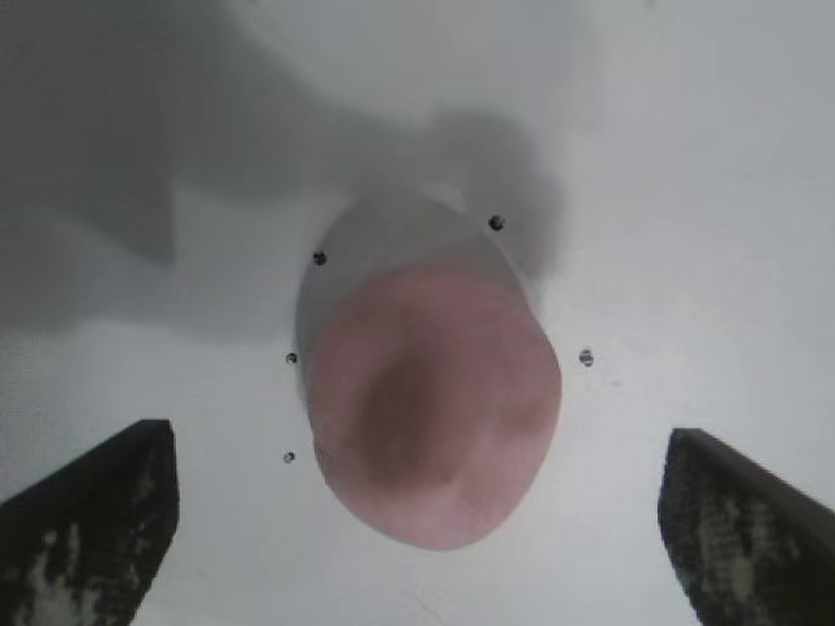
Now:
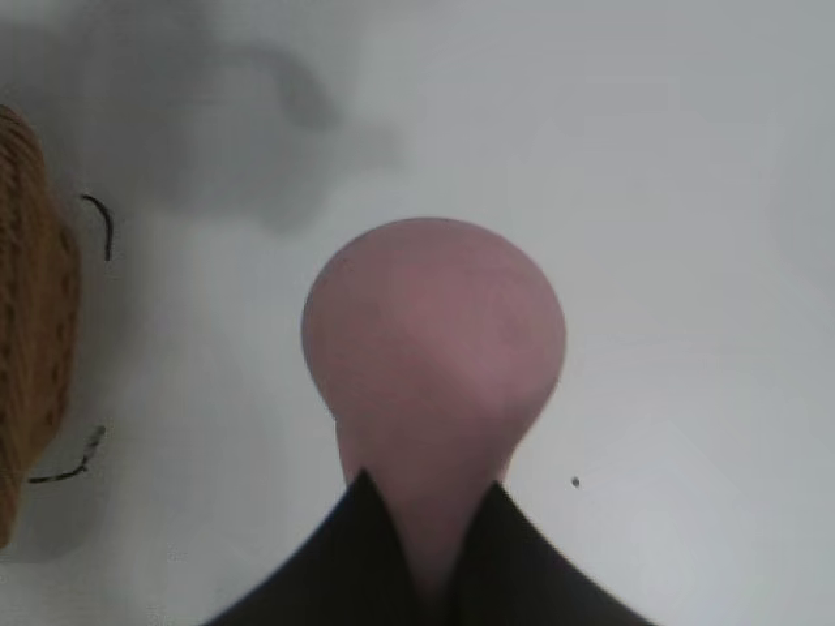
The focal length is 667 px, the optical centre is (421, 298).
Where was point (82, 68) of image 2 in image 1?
out of view
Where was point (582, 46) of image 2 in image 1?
out of view
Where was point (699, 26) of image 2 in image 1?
out of view
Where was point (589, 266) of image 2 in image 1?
out of view
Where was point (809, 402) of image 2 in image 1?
out of view
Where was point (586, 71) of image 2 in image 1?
out of view
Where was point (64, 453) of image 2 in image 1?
out of view
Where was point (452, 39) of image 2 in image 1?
out of view
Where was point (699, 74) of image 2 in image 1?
out of view
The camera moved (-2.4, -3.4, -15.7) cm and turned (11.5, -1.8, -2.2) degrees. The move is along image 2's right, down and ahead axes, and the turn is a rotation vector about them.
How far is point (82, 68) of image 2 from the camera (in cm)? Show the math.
In image 1: out of view, so can't triangulate
Depth ≈ 35.3 cm
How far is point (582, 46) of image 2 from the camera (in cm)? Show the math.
In image 1: out of view, so can't triangulate
Depth ≈ 34.5 cm
